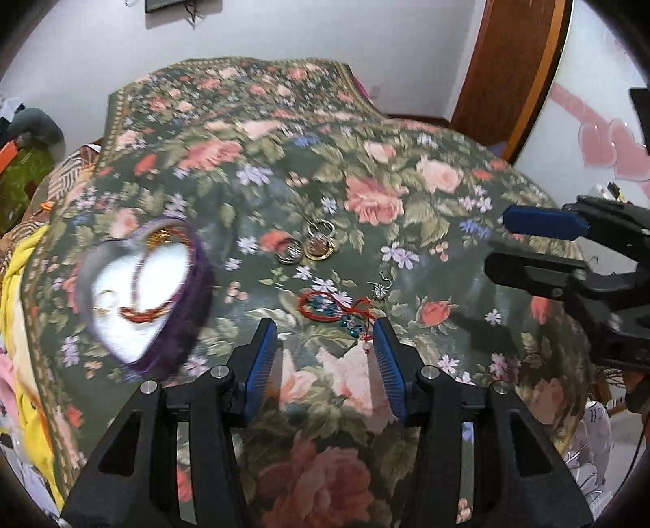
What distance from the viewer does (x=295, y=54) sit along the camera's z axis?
42.72 inches

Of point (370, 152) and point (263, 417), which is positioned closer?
point (263, 417)

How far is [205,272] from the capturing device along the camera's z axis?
146 millimetres

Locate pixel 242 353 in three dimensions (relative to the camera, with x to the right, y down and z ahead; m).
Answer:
(-0.032, 0.036, 0.089)

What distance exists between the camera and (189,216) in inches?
7.10

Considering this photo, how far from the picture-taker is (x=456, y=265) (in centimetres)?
15.5

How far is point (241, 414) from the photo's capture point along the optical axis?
6.3 cm

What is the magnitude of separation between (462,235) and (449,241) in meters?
0.01

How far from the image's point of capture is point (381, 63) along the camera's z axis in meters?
1.29

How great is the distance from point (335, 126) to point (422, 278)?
18.8 cm

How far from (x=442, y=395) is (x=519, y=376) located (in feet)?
0.35

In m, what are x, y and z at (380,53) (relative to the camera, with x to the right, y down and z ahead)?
(0.364, -1.410, 1.215)

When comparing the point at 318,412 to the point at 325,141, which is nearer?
the point at 318,412

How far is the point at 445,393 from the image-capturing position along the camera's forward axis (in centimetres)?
6.3

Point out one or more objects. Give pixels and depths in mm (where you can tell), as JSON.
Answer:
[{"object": "red bracelet", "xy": [325, 306]}, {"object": "small silver earring", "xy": [380, 289], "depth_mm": 167}]

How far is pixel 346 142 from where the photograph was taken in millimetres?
229

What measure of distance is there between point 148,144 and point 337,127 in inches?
15.26

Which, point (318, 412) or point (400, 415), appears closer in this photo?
point (400, 415)
